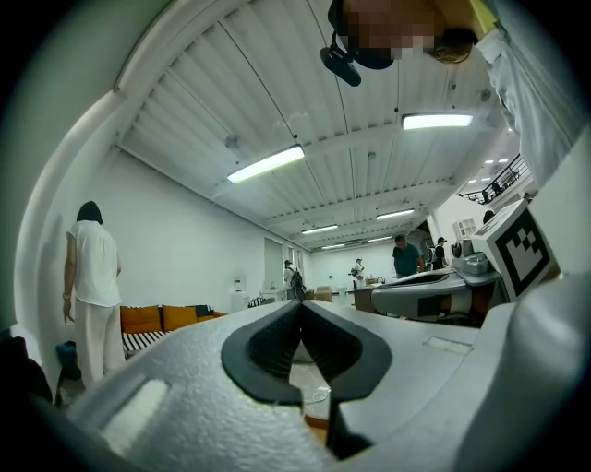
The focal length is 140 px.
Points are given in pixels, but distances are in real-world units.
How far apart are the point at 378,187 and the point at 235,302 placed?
4.092m

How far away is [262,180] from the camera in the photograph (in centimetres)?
252.5

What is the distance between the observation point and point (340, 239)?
17.322 feet

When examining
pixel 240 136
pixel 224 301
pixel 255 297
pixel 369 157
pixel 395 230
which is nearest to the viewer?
pixel 240 136

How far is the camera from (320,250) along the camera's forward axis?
556.2cm

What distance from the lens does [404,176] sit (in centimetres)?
248.1

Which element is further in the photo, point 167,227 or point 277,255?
point 277,255

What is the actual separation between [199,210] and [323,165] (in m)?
2.489

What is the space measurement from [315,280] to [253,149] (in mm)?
4840

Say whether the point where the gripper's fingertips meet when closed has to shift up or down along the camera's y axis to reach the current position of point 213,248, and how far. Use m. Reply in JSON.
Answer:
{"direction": "down", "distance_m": 0.266}

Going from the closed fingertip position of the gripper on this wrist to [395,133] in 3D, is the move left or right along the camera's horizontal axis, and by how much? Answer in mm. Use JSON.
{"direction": "right", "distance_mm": 1297}

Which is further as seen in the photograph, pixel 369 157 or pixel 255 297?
pixel 255 297

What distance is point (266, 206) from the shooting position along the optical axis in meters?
3.488

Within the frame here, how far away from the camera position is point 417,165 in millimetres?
2122

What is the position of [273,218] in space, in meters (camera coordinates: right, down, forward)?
(-0.693, -0.441, 4.092)

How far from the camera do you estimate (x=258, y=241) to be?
400.6 cm

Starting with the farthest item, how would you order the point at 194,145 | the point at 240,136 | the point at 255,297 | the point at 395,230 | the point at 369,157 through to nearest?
the point at 395,230, the point at 255,297, the point at 369,157, the point at 194,145, the point at 240,136

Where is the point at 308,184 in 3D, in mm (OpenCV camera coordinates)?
(240, -986, 2768)

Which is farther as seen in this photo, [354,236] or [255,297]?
[354,236]

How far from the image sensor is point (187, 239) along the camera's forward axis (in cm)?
208.5

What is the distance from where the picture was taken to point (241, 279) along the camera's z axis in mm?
2858

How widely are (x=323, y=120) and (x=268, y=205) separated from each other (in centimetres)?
233.2

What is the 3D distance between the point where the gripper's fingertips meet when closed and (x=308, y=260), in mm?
5557

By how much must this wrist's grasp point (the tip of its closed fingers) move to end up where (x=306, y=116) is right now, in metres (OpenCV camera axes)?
(0.102, -1.486, 1.312)

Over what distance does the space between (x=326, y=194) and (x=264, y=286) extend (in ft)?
9.936

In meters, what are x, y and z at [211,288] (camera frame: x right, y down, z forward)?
(-1.629, 1.062, 2.328)

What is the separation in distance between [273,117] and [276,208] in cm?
234.8
